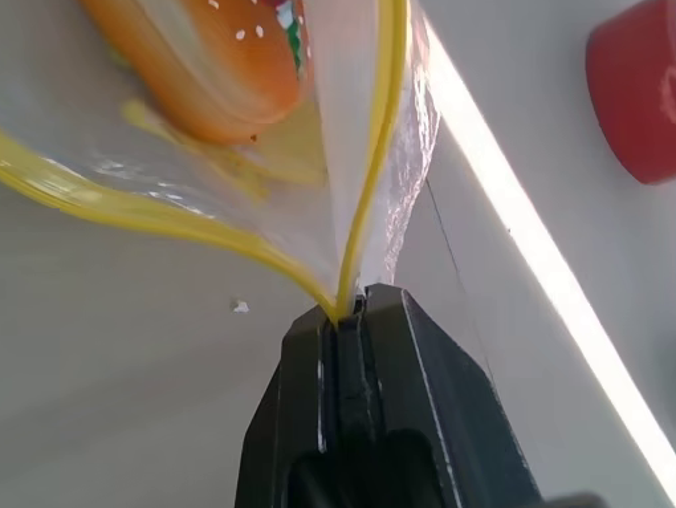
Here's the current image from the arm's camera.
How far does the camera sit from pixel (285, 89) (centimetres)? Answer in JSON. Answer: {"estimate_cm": 15.0}
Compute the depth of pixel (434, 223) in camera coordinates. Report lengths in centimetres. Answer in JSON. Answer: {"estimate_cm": 23.9}
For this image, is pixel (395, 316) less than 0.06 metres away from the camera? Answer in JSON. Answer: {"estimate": false}
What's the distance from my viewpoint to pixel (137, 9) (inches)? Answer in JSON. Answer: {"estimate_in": 5.3}
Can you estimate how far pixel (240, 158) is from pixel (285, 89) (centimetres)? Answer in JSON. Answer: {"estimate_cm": 2.7}
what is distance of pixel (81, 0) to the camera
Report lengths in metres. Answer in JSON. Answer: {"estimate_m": 0.128}
